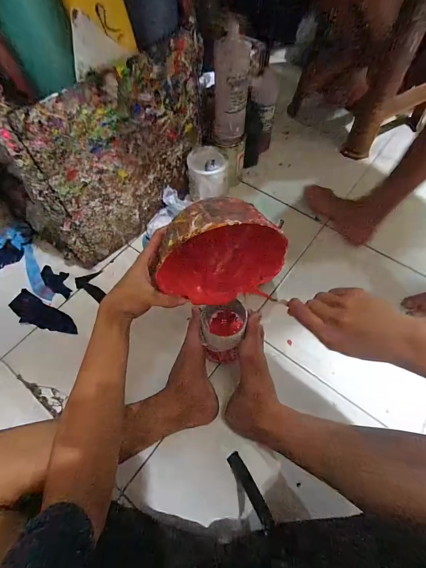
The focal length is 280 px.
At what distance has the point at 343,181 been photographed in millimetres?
922

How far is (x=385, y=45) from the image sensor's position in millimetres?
739

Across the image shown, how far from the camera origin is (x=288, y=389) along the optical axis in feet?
2.013

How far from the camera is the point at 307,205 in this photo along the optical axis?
0.813 meters

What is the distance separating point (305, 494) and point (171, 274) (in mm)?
458

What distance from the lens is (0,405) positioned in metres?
0.595

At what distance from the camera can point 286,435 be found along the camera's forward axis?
437 millimetres

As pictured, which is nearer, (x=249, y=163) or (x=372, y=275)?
(x=372, y=275)

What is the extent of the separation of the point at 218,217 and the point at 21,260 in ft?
2.260

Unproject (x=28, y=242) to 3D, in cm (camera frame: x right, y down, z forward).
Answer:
(-50.5, -11.3, 75.8)

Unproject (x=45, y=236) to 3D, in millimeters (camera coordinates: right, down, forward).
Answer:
(-429, -123, 712)

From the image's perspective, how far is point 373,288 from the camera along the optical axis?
30.53 inches

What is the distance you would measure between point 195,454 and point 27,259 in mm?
654

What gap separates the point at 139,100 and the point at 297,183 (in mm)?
585

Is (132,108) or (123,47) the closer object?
(123,47)

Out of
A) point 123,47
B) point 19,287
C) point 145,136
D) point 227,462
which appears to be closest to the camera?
point 123,47

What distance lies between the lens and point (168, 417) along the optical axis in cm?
48.0

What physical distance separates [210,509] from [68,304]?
21.22 inches

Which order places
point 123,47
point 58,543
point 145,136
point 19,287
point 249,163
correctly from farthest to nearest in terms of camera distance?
1. point 249,163
2. point 19,287
3. point 145,136
4. point 123,47
5. point 58,543

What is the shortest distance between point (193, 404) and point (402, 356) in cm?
35.2

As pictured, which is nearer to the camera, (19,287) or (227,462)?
(227,462)

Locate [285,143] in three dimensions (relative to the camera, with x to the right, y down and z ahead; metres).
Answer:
(0.244, -0.473, 0.933)

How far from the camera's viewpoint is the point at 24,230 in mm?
750
